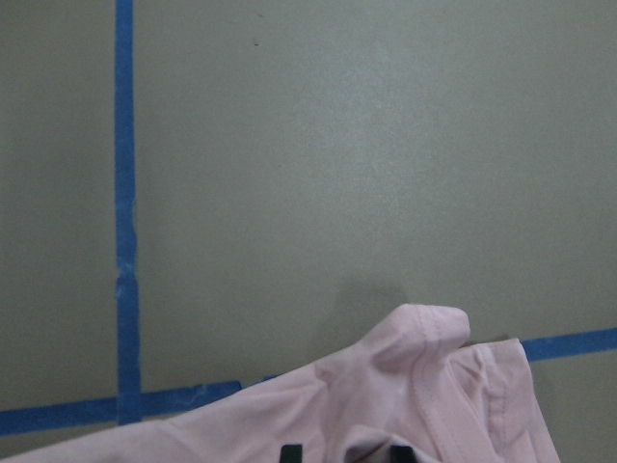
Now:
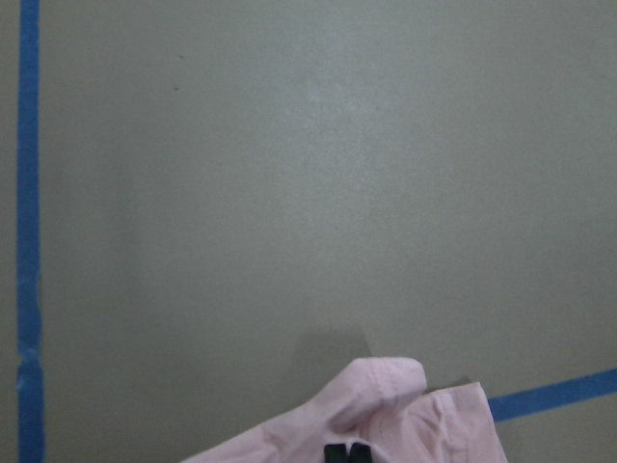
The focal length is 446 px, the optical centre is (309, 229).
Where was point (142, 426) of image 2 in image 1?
[223, 336]
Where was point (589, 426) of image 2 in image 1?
out of view
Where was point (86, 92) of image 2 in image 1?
[175, 43]
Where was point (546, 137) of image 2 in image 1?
[604, 104]
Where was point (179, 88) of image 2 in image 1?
[259, 43]
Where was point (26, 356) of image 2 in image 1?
[124, 269]
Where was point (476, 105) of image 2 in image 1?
[537, 71]
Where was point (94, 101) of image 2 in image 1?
[183, 52]
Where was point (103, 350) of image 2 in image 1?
[190, 269]
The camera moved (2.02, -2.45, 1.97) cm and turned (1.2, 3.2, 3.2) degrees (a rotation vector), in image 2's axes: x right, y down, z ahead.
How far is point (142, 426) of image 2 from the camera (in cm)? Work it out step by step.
Match in image 1: (223, 336)
Lens distortion: small
With the camera's turn undone = (223, 336) rotated by (-1.2, -3.2, -3.2) degrees = (203, 353)
Parallax in y = 353 - 426 = -73 px
Pixels from centre = 353 - 229 = 124 px
Depth = (focal length * move down - pixels from centre * move ahead) / parallax = (446 * (-2.45) - 124 * 1.97) / (-73) = (-1092.7 - 244.28) / (-73) = -1336.98 / (-73) = 18.3 cm
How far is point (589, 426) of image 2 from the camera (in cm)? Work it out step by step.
Match in image 1: out of view, so can't triangulate
Estimated depth ~ 19.8 cm
